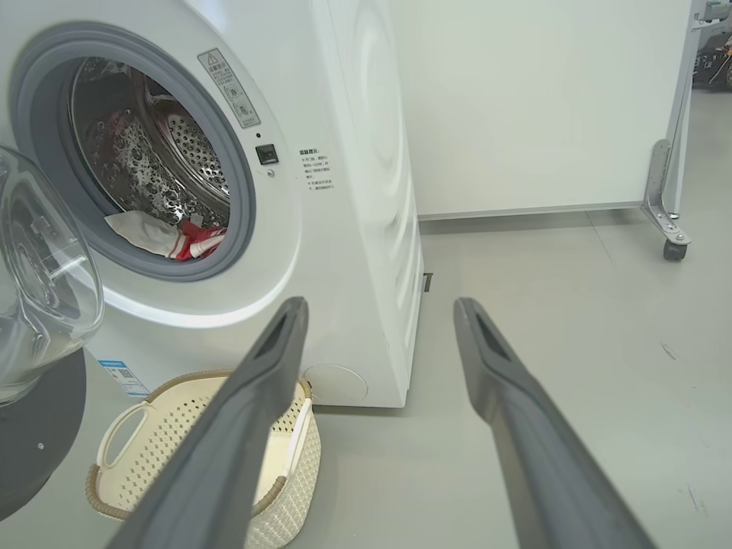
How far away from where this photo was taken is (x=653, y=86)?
28.89 inches

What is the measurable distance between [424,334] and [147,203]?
0.547m

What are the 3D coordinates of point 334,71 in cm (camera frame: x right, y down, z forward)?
(-2.9, -18.3, 33.5)

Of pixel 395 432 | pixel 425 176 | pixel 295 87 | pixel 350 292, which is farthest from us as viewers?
pixel 425 176

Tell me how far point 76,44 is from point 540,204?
928 millimetres

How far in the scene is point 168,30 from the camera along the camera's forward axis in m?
0.330

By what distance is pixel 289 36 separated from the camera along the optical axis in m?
0.310

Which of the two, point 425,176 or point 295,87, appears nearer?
point 295,87

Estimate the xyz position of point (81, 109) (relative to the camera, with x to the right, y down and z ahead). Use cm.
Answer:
(-39.7, -23.0, 50.6)

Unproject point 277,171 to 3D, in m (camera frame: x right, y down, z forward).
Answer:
(-0.095, -0.109, 0.398)

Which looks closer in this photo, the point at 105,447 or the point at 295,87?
the point at 295,87

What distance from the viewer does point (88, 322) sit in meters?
0.357

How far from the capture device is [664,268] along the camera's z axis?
0.773 m

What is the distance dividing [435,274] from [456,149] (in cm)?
30.4

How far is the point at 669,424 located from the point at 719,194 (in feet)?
2.573

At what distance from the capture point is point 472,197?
96.7 cm

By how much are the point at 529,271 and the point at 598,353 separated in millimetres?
264

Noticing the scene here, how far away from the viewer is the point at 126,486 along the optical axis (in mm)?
485

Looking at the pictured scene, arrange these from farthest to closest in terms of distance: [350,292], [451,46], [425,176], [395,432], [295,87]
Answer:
[425,176] > [451,46] > [395,432] > [350,292] > [295,87]

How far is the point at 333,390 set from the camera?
587 millimetres

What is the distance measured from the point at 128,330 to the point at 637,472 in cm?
75.5

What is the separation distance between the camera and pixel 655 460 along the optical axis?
1.567 ft
